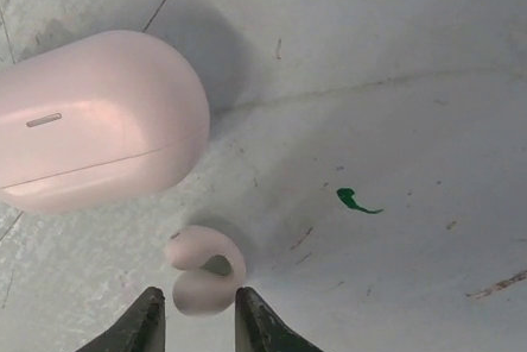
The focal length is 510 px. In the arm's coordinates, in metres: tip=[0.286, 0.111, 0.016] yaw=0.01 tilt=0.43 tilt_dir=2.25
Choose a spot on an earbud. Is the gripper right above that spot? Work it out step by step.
Earbud: at (204, 290)
Spot straight below the gripper: (197, 296)
Gap right in the image ≈ 0.002 m
Gap up in the image ≈ 0.002 m
Image right, in the arm's axes = (cos(yaw), sin(yaw)) = (cos(0.01), sin(0.01)) = (1.000, 0.010)
Image up, in the arm's axes = (-sin(yaw), cos(yaw)) = (-0.010, 1.000)
Move = gap right · image right + gap up · image up = 0.002 · (1.000, 0.010) + 0.002 · (-0.010, 1.000) = (0.002, 0.002) m
Goal = tip + move = (0.286, 0.111) + (0.002, 0.002) = (0.288, 0.113) m
Distance to move = √(0.002² + 0.002²) = 0.003 m
Lined up (within 0.02 m)? 0.003 < 0.02, so yes
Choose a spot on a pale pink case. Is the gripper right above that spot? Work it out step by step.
Pale pink case: at (86, 121)
Spot straight below the gripper: (197, 296)
Gap right in the image ≈ -0.021 m
Gap up in the image ≈ 0.055 m
Image right, in the arm's axes = (cos(yaw), sin(yaw)) = (cos(0.01), sin(0.01)) = (1.000, 0.010)
Image up, in the arm's axes = (-sin(yaw), cos(yaw)) = (-0.010, 1.000)
Move = gap right · image right + gap up · image up = -0.021 · (1.000, 0.010) + 0.055 · (-0.010, 1.000) = (-0.022, 0.055) m
Goal = tip + move = (0.286, 0.111) + (-0.022, 0.055) = (0.264, 0.166) m
Distance to move = √((-0.022)² + 0.055²) = 0.059 m
Lined up (within 0.02 m)? 0.059 ≥ 0.02, so no
